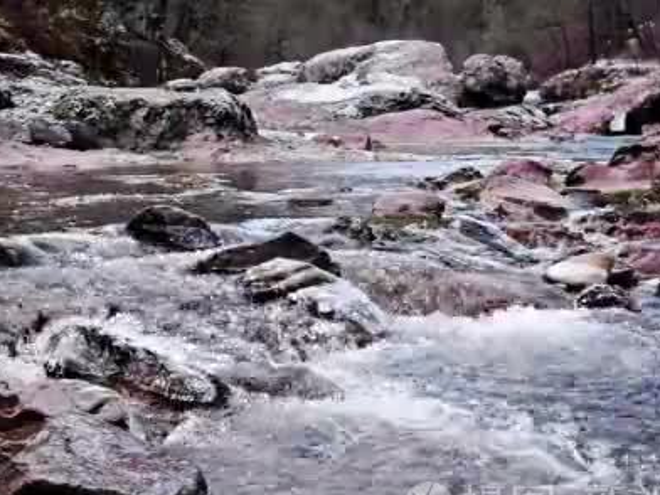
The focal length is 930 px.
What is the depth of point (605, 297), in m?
5.871
